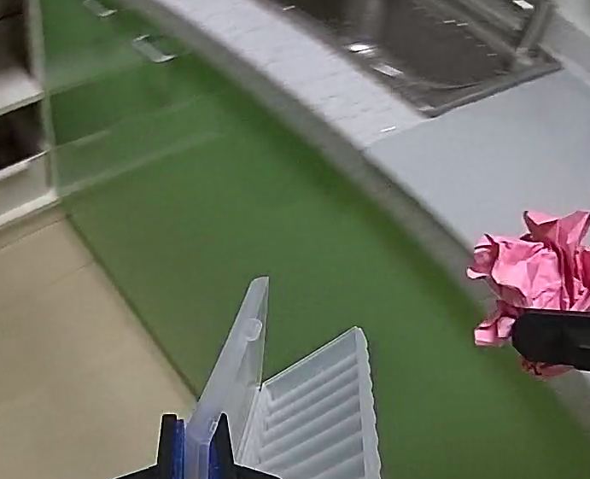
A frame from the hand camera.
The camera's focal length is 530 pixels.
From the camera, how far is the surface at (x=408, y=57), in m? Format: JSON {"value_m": 0.782}
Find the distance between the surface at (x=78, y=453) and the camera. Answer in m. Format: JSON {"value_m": 0.943}
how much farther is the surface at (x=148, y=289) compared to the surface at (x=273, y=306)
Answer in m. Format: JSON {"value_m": 0.362}
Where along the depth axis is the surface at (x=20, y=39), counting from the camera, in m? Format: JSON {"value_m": 1.101}
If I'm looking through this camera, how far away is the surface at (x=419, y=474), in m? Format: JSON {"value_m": 0.531}
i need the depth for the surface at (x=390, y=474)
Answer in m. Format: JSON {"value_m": 0.580}
